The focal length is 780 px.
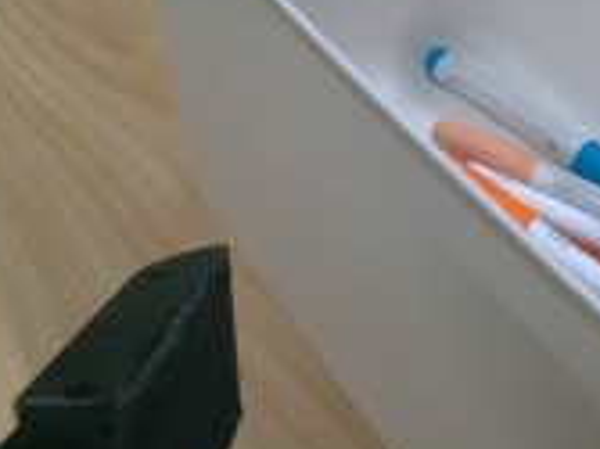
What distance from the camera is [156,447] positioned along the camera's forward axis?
0.244 ft

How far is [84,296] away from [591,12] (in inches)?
8.99

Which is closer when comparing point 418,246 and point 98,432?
point 98,432

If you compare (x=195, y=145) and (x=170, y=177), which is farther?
(x=170, y=177)

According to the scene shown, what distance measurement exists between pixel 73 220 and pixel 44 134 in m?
0.050

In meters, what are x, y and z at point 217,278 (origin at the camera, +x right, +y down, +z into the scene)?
(-0.009, 0.006, 0.092)

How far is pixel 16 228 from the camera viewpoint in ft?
1.035

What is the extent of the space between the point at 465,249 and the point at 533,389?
33 mm

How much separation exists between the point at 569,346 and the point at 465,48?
25.4 centimetres

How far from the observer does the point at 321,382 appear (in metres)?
0.274

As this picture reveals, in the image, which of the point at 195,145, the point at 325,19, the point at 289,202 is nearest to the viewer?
the point at 289,202

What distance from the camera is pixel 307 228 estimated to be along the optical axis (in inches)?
8.71

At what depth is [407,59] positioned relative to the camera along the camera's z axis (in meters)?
0.361

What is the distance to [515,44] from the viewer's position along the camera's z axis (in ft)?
1.154

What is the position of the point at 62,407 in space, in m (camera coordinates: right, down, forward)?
(-0.019, 0.015, 0.068)

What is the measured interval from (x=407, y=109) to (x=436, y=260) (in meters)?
0.203

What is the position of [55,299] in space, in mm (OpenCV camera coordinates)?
(-85, 27, 295)

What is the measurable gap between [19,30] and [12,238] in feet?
0.415

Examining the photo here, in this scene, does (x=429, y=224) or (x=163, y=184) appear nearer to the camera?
(x=429, y=224)

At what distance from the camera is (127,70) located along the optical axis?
1.231 feet

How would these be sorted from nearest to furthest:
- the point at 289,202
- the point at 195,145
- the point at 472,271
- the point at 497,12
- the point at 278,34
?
the point at 472,271 → the point at 278,34 → the point at 289,202 → the point at 195,145 → the point at 497,12

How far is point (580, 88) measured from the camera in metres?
0.333

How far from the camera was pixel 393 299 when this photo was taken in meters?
0.191
